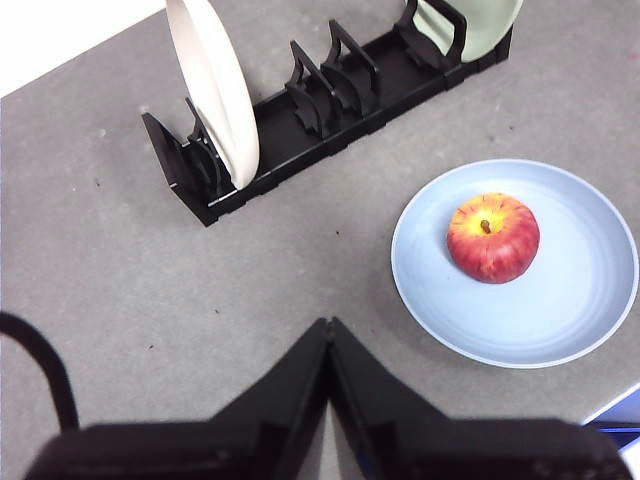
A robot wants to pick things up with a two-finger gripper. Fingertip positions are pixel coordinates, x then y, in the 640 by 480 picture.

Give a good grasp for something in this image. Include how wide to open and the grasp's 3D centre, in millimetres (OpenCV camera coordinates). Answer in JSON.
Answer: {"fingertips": [[440, 234], [545, 250]], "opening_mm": 90, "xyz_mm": [148, 1, 412]}

